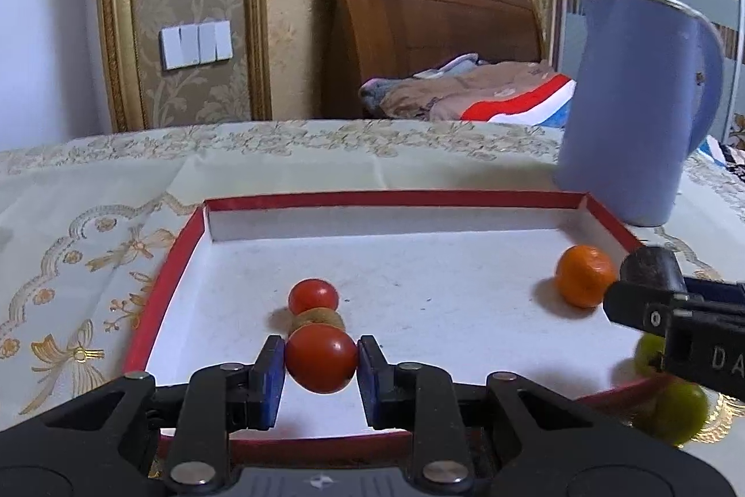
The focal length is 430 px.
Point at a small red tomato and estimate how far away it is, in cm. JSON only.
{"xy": [319, 352], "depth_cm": 13.9}
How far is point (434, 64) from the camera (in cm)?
139.4
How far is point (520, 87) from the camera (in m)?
1.32
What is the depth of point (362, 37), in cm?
110.8
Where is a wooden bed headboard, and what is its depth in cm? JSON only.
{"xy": [402, 19], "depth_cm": 123.8}
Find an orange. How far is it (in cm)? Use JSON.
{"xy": [584, 274], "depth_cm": 23.6}
